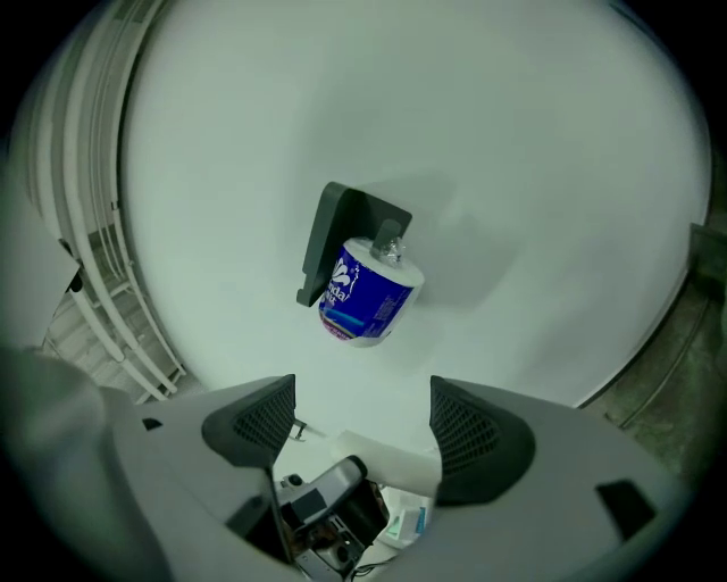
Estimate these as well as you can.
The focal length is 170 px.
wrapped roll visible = Yes
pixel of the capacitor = Can't see any capacitor
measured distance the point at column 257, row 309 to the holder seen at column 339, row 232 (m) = 0.351
